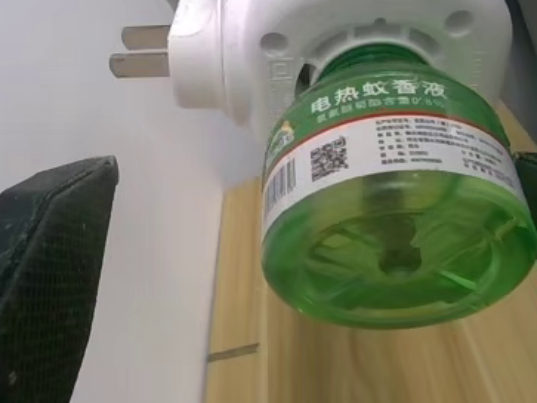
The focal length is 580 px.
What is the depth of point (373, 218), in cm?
8.2
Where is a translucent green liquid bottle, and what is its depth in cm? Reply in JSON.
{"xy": [397, 225], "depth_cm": 8.4}
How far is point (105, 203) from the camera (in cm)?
9.1
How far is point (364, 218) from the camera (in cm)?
8.2
